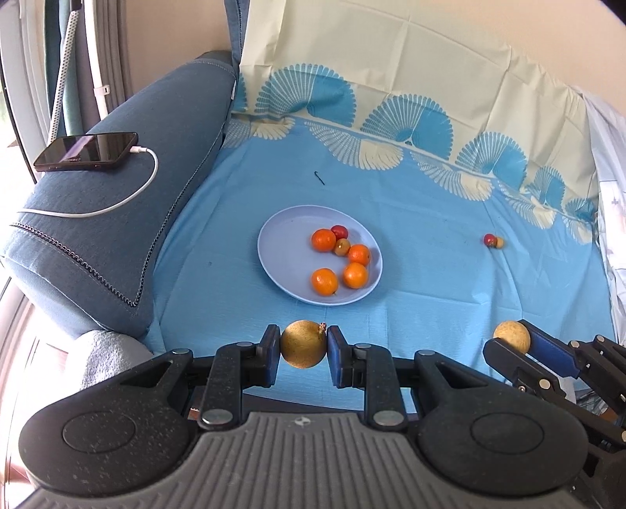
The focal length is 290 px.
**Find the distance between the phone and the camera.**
0.282 meters, roughly.

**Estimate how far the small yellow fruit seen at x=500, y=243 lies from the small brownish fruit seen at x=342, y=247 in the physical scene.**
About 0.395 meters.

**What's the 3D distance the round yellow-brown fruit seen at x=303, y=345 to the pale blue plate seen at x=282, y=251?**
The distance is about 0.324 meters.

